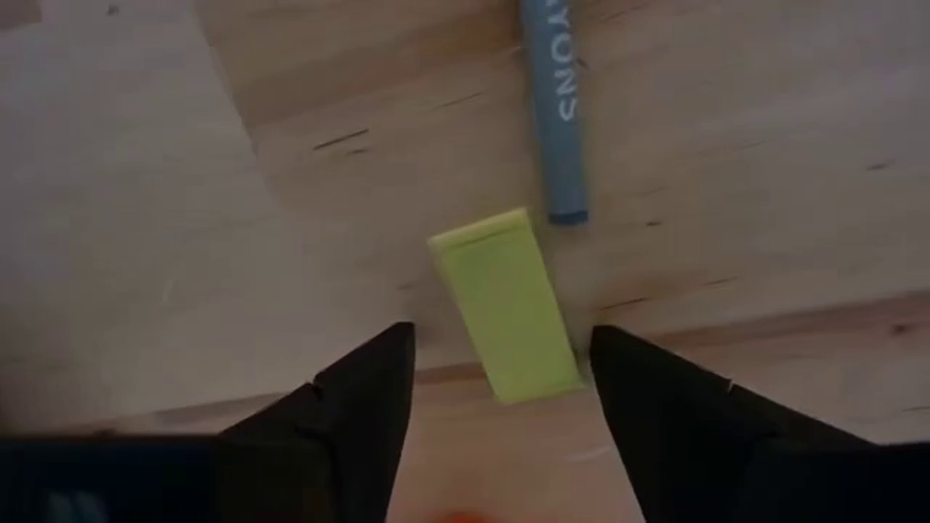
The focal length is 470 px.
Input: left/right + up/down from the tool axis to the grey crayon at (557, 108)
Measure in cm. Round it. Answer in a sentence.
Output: Aligning the claw with the grey crayon at (557, 108) in the gripper frame takes 1 cm to the right and 5 cm up.
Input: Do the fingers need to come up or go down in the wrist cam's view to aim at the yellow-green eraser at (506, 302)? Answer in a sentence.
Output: In the wrist camera image, pointing straight at the yellow-green eraser at (506, 302) requires the gripper to move up.
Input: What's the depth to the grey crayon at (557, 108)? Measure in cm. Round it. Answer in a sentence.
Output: The camera is separated from the grey crayon at (557, 108) by 8 cm.
